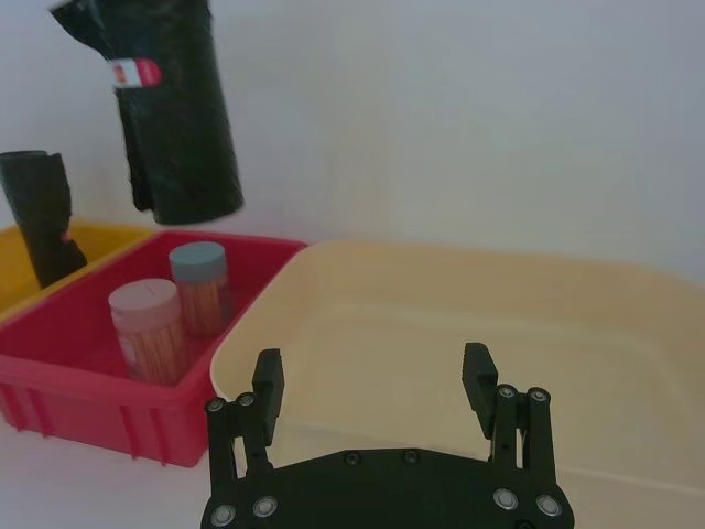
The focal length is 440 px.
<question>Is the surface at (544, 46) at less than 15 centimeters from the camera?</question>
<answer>nope</answer>
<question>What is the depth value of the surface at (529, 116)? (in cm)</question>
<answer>37.7 centimeters.</answer>
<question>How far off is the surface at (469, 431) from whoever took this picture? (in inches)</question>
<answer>I'd say 12.8 inches.</answer>
